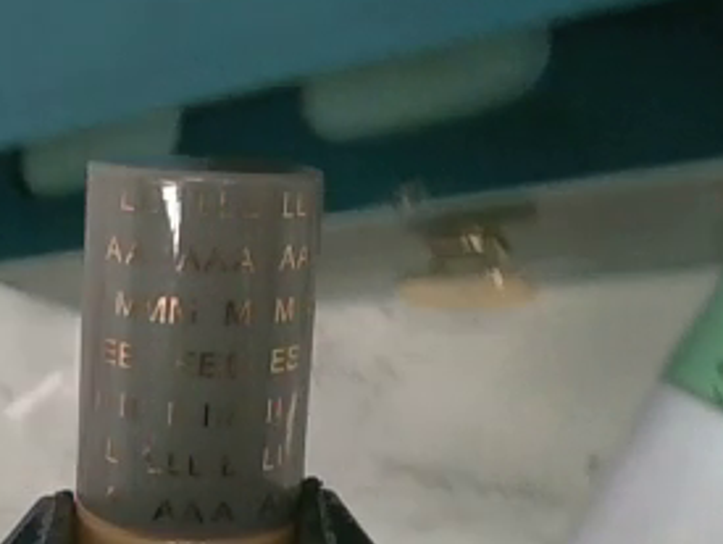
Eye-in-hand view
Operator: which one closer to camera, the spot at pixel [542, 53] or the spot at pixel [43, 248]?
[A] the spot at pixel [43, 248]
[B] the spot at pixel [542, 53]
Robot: B
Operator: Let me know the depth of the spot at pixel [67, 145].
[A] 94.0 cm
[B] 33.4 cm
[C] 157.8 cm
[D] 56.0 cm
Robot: B
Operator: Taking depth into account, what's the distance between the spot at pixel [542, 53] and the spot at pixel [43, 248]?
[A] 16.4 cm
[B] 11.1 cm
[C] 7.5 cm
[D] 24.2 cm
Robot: A
